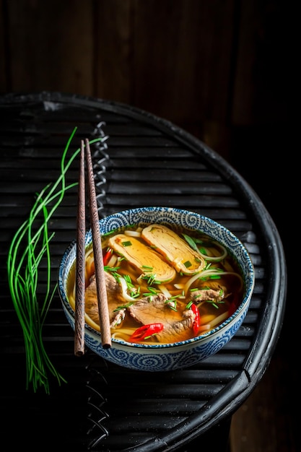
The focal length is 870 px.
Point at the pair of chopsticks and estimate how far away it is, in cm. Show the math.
Pixel: (96, 258)
Endpoints: (83, 353), (85, 138)
Apparent size = √((85 − 83)² + (353 − 138)²) = 215 px
Real size ≈ 17.3 cm
Depth = focal length × real size ÷ apparent size = 870 × 17.3 ÷ 215 = 70.0 cm
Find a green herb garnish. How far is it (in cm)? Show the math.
Pixel: (29, 275)
Endpoints: (27, 388), (76, 128)
Apparent size = √((76 − 27)² + (388 − 128)²) = 265 px
Real size ≈ 25.6 cm
Depth = focal length × real size ÷ apparent size = 870 × 25.6 ÷ 265 = 84.0 cm
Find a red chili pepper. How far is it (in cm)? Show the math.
Pixel: (146, 331)
Endpoints: (129, 339), (163, 325)
Apparent size = √((163 − 129)² + (339 − 325)²) = 37 px
Real size ≈ 3.1 cm
Depth = focal length × real size ÷ apparent size = 870 × 3.1 ÷ 37 = 72.9 cm
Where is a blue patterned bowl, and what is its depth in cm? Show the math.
Pixel: (163, 350)
Endpoints: (128, 367), (203, 216)
Apparent size = √((203 − 128)² + (367 − 216)²) = 169 px
Real size ≈ 13.9 cm
Depth = focal length × real size ÷ apparent size = 870 × 13.9 ÷ 169 = 71.6 cm
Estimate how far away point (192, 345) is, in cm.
69.5
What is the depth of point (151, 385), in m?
0.754
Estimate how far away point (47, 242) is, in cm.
86.4
